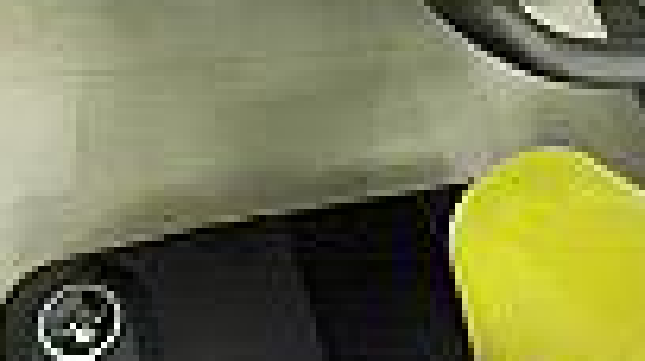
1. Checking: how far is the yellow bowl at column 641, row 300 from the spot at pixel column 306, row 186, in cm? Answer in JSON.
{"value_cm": 75.6}
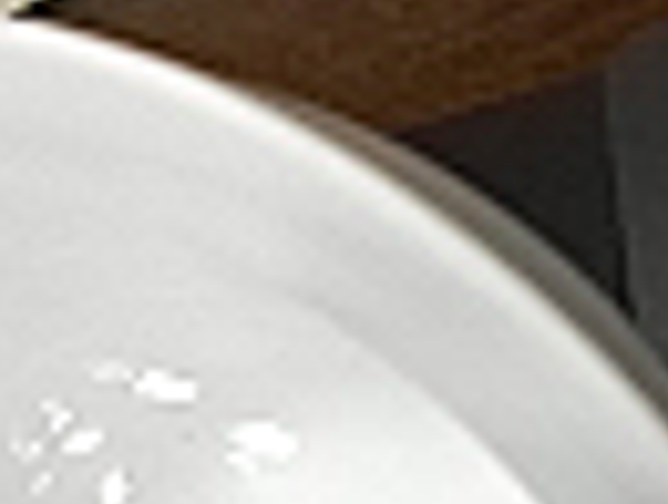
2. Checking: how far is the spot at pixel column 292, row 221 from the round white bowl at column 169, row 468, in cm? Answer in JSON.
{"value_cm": 6.4}
